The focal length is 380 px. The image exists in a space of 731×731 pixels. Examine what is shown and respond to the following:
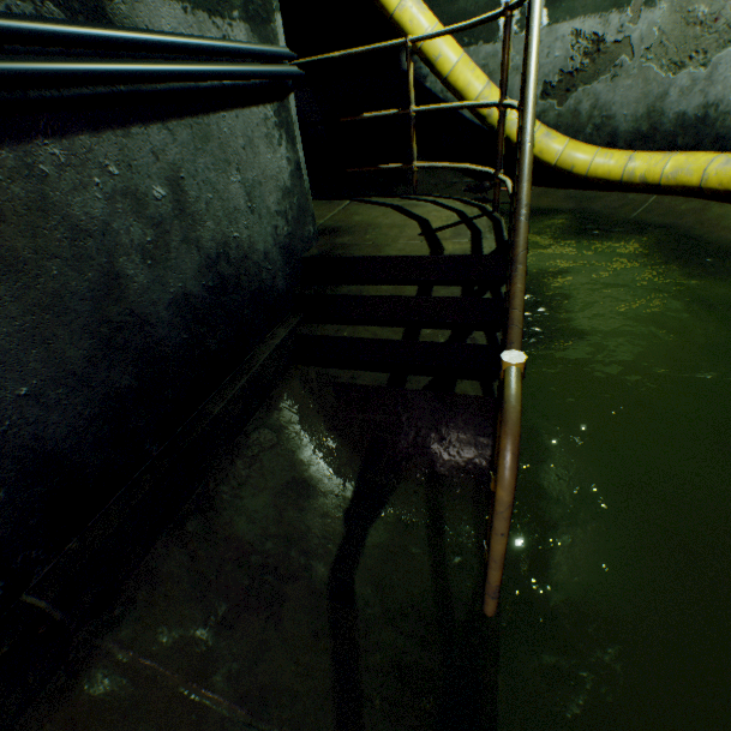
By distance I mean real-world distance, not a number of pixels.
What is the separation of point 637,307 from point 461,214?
6.14ft

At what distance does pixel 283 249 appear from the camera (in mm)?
2529

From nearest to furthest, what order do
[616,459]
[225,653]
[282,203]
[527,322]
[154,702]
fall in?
[154,702], [225,653], [616,459], [282,203], [527,322]

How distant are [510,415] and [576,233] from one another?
192 inches

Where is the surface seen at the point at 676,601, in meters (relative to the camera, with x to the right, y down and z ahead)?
(1.30, 0.98, 1.61)

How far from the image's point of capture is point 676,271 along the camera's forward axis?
12.1 feet

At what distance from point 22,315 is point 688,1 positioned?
21.8 feet

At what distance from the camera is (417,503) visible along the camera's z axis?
1.93 m

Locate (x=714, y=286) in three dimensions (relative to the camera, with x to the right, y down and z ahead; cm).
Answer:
(307, -70, 338)

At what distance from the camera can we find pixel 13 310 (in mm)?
1142

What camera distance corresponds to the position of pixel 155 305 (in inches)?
63.6

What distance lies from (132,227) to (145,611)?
143 centimetres

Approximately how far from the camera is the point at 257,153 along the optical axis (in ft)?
7.15

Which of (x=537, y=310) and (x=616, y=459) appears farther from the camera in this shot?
(x=537, y=310)

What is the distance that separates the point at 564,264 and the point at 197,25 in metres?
4.13

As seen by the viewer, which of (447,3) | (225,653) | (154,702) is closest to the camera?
(154,702)

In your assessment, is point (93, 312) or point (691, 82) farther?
point (691, 82)

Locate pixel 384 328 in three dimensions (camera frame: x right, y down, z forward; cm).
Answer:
(12, -24, 245)

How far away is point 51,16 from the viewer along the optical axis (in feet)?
3.80

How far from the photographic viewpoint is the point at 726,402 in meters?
2.45

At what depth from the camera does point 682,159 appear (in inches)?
176

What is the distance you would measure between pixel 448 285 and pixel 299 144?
1.40m

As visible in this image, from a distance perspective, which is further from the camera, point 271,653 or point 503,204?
point 503,204
